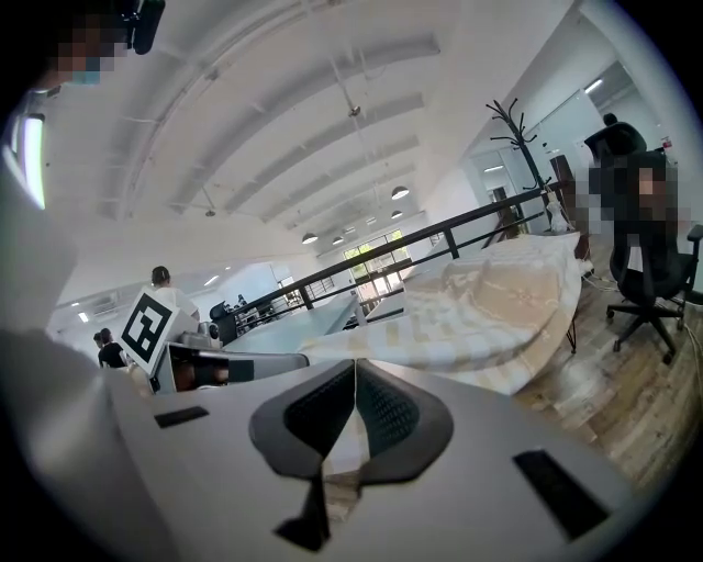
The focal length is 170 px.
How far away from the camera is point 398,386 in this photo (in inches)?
2.85

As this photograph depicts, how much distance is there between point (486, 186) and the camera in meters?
2.842

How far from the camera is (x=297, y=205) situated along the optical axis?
485.2 centimetres

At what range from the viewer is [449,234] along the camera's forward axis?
3.858ft

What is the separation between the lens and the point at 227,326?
1454 millimetres

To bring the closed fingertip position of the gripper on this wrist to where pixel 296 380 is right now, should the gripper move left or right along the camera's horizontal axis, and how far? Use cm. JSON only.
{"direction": "left", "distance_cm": 2.3}

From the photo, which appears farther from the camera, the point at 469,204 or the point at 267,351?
the point at 469,204

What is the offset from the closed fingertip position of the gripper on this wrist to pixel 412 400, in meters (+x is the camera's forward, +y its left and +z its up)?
(-0.045, -0.032, 0.001)

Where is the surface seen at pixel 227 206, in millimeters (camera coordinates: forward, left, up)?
(3452, 3271, 1884)

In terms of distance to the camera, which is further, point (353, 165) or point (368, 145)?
point (353, 165)

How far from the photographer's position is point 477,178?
283.7 centimetres

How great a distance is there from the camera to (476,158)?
9.160 feet

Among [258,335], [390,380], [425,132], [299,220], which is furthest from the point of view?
[299,220]

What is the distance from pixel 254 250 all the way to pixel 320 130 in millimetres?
3769

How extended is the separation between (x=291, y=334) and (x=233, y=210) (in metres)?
4.661

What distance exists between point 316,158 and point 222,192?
2.319 m

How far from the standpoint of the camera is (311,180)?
406.7cm

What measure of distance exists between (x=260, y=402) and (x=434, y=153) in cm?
503.5

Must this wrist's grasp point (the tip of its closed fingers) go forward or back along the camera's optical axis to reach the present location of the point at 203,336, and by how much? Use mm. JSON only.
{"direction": "forward", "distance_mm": 31}

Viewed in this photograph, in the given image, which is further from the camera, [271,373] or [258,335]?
[258,335]

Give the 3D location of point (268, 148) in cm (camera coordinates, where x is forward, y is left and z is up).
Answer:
(252.0, 169.0, 256.5)

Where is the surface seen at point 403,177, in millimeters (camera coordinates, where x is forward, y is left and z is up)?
(5252, -1719, 3672)

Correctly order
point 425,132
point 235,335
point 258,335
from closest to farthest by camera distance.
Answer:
point 258,335
point 235,335
point 425,132

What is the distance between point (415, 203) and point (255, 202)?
5670 mm

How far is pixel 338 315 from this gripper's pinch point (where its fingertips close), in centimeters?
74.9

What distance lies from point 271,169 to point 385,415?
4403 mm

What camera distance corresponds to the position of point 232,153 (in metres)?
1.974
